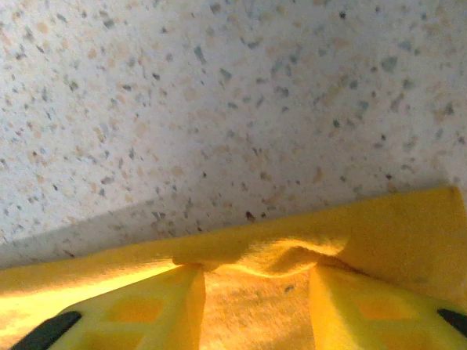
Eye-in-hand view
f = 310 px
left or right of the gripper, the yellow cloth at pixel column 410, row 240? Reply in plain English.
To line up with the yellow cloth, the gripper must shift right.
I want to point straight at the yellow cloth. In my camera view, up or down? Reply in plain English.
For pointing at the yellow cloth, the required shift in the wrist image is up.
